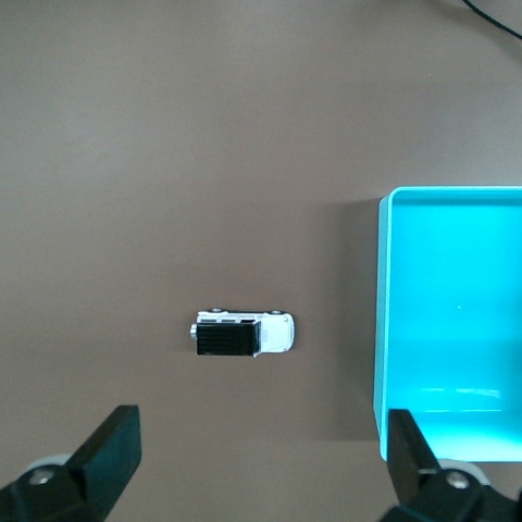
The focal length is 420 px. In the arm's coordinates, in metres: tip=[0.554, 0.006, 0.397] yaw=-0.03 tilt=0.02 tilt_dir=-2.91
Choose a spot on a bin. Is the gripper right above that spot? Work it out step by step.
Bin: at (384, 327)
Where the gripper would land: (289, 271)
Offset right in the image ≈ 0.110 m
Offset up in the image ≈ -0.054 m
Image right, in the arm's axes = (cos(yaw), sin(yaw)) = (cos(-0.03), sin(-0.03)) = (1.000, -0.030)
Image up, in the arm's axes = (-sin(yaw), cos(yaw)) = (0.030, 1.000)
Move = offset right × image right + offset up × image up = 0.110 × (1.000, -0.030) + (-0.054) × (0.030, 1.000) = (0.108, -0.057) m
Target = tip + move = (0.554, 0.006) + (0.108, -0.057) = (0.662, -0.051) m
Length of the move = √(0.108² + (-0.057)²) = 0.122 m
Lined up (within 0.02 m)? 0.122 ≥ 0.02, so no
